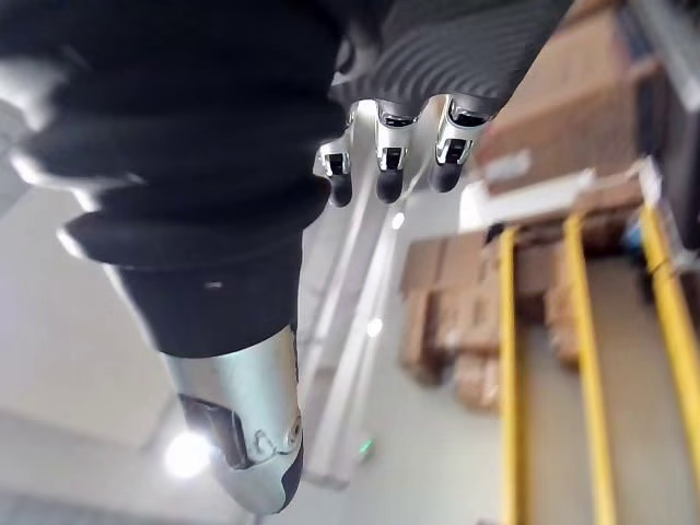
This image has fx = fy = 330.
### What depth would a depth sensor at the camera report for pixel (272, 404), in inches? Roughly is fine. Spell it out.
Three inches.

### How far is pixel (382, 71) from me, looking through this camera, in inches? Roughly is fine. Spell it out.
Three inches.

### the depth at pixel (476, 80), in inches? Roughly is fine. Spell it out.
Three inches.

